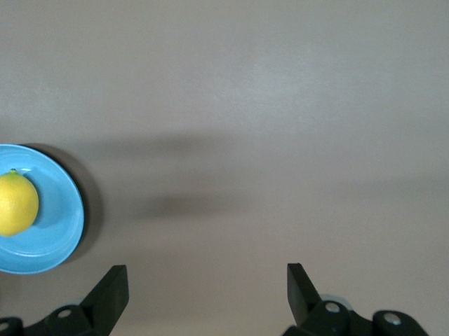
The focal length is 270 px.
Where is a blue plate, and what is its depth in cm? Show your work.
Location: (36, 250)
Endpoints: (42, 153), (42, 271)
Size in pixels = 271 - 153 = 118 px
Actual size ≈ 18.1 cm
Depth = focal length · actual size / size in pixels = 270 · 18.1 / 118 = 41.4 cm
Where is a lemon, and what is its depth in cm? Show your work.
Location: (19, 199)
Endpoints: (19, 173), (19, 232)
Size in pixels = 232 - 173 = 59 px
Actual size ≈ 8.1 cm
Depth = focal length · actual size / size in pixels = 270 · 8.1 / 59 = 37.1 cm
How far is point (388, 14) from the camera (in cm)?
35.8
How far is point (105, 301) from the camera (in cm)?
12.1
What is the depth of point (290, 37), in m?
0.36
